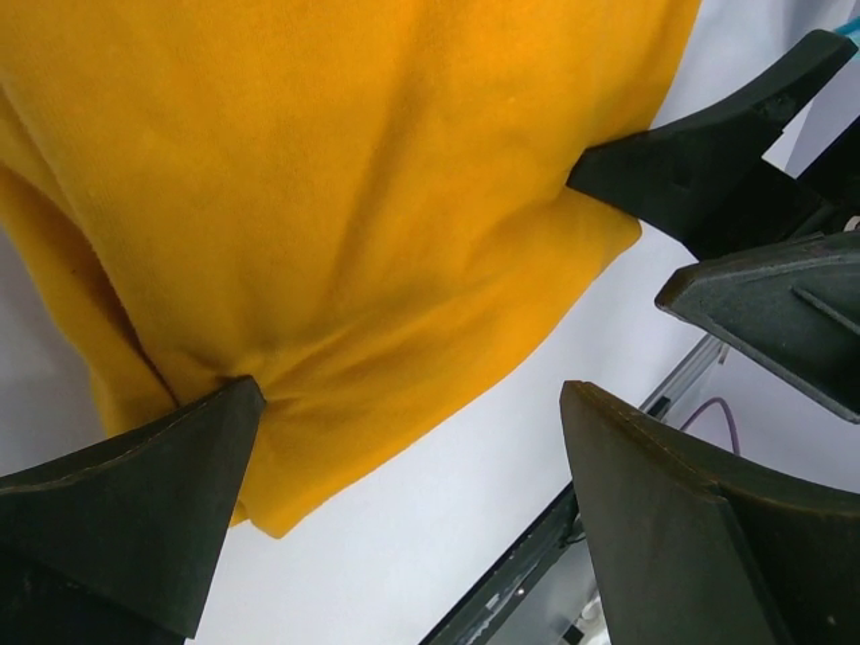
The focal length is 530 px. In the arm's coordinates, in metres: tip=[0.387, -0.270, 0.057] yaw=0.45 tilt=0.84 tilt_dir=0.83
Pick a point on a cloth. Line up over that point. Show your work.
Cloth: pixel (309, 198)
Spot straight below the gripper: (355, 358)
Error right in the picture ~ -0.009 m
Error up in the picture ~ 0.053 m
Picture right, in the arm's axes = (cos(yaw), sin(yaw)) = (cos(0.45), sin(0.45)) = (0.900, 0.435)
Picture up, in the arm's axes = (-sin(yaw), cos(yaw)) = (-0.435, 0.900)
Move = error right * picture right + error up * picture up = -0.009 * (0.900, 0.435) + 0.053 * (-0.435, 0.900) = (-0.031, 0.044) m
Goal = tip + move = (0.387, -0.270) + (-0.031, 0.044) = (0.356, -0.226) m
Length of the move = sqrt((-0.031)**2 + 0.044**2) = 0.054 m
Already lined up (within 0.02 m)? 0.054 >= 0.02, so no
